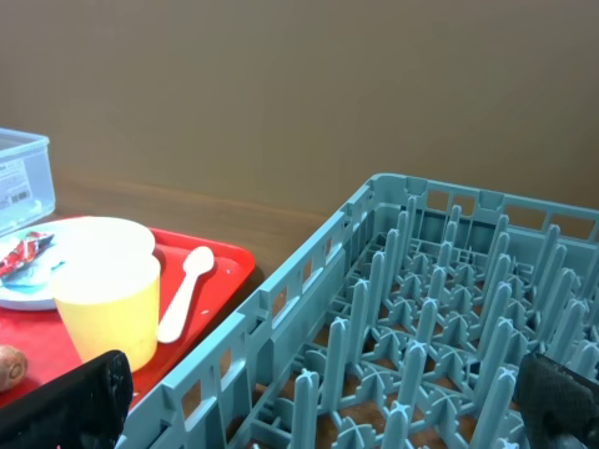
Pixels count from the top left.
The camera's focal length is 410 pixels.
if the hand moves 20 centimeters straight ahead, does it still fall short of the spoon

yes

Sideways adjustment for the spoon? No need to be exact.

Looks like 15 centimeters left.

